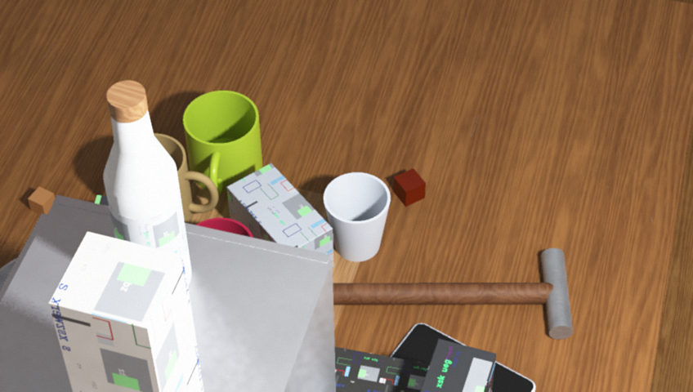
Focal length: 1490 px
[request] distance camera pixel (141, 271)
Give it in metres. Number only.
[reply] 1.1
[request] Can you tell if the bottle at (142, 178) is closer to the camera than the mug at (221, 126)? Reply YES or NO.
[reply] YES
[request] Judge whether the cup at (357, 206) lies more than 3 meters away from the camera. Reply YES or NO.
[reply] NO
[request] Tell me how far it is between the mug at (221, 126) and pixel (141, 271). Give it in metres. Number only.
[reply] 0.8
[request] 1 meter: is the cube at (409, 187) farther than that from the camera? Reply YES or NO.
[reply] YES
